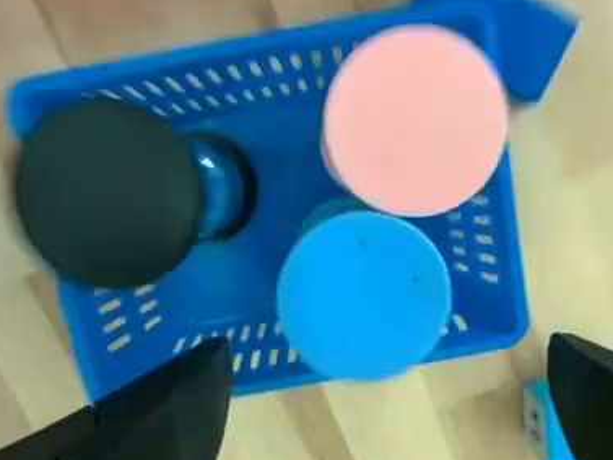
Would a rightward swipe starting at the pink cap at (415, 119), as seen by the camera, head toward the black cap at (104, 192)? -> no
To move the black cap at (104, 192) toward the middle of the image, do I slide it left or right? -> right
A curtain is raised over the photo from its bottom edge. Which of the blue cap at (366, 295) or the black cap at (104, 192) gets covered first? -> the blue cap
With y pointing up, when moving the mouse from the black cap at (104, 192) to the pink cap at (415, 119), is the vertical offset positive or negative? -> positive
